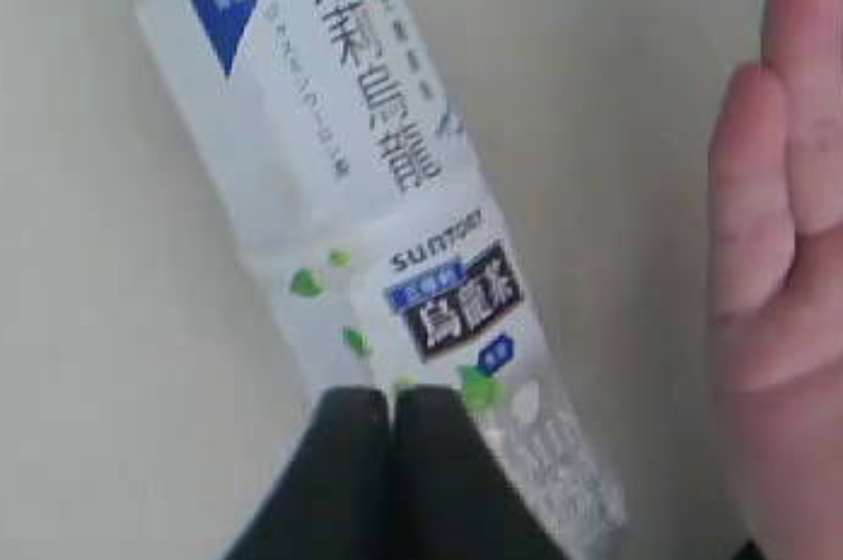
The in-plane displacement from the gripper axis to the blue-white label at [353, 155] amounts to 0.3 inches to the left and 0.9 inches down.
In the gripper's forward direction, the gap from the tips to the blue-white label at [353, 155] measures 5.9 inches.
